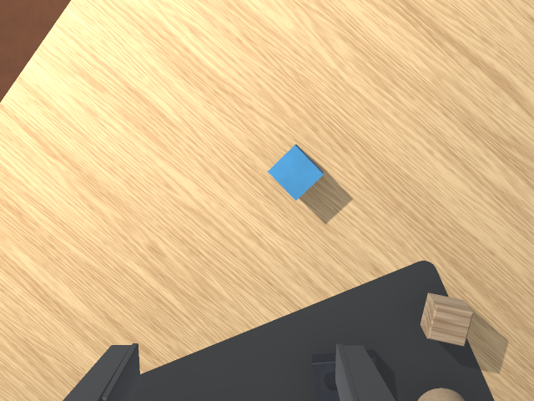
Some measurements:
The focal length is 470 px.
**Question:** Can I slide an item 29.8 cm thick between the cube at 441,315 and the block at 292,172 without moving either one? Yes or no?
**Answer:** no

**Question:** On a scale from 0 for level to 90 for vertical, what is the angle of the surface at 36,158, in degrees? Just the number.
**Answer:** 0

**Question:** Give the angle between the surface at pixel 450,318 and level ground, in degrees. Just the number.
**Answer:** 0

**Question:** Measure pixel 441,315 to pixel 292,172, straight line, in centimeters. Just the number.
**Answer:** 18.2

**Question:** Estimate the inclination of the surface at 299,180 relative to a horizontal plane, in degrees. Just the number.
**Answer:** 0

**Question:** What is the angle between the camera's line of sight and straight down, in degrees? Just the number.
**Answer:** 11

